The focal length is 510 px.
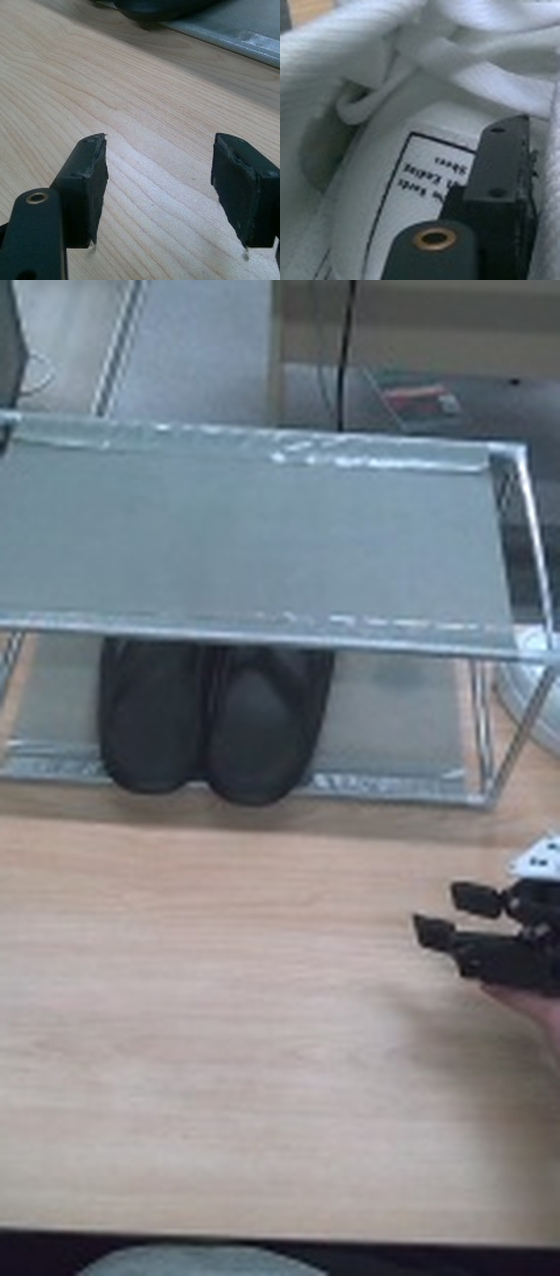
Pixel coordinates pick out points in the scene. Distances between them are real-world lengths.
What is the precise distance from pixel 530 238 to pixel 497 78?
39 mm

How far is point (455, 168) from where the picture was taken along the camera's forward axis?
4.02 inches

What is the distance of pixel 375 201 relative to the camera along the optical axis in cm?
10.8

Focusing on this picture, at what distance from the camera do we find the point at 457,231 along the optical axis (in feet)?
0.241

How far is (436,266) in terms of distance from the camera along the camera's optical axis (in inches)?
2.64

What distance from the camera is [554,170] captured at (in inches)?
3.11

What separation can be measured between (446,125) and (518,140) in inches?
0.80

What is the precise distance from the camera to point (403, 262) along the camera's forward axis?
0.069 meters

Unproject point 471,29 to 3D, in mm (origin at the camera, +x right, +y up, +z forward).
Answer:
(11, 22, 104)

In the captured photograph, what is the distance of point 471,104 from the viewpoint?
108 millimetres

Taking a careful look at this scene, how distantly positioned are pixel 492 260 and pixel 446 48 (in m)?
0.049

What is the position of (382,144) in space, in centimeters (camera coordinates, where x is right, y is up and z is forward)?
(-0.7, -0.1, 11.3)

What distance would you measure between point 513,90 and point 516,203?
36mm

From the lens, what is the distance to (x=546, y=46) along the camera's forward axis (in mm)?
101

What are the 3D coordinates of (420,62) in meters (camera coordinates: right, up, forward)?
(0.001, 0.016, 0.111)

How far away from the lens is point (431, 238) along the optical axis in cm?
7.4

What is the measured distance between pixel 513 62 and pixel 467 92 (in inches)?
0.47
